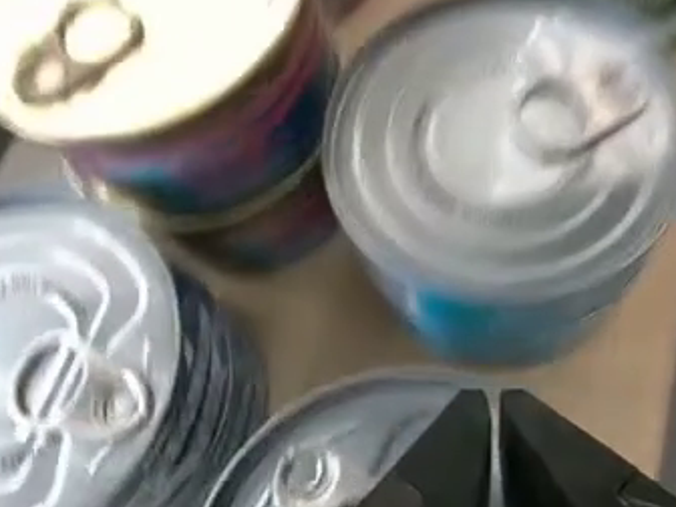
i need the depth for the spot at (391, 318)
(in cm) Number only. 20.2
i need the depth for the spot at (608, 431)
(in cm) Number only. 17.4
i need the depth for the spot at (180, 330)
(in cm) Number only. 14.9
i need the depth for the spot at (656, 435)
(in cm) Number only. 17.1
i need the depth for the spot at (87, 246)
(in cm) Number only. 16.1
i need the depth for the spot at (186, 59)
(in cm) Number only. 15.1
